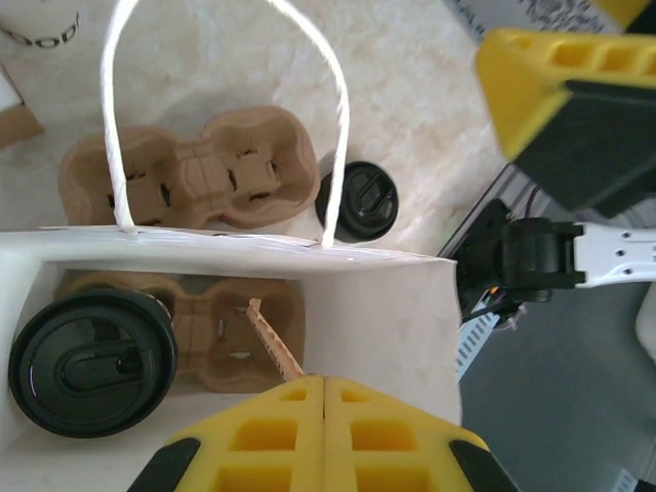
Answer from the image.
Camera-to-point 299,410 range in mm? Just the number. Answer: 73
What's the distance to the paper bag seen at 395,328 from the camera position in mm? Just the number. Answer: 238
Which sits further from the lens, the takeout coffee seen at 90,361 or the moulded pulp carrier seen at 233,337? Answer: moulded pulp carrier
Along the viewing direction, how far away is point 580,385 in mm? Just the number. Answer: 592
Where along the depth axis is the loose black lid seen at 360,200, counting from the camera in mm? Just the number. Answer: 437
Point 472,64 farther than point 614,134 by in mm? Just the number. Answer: 457
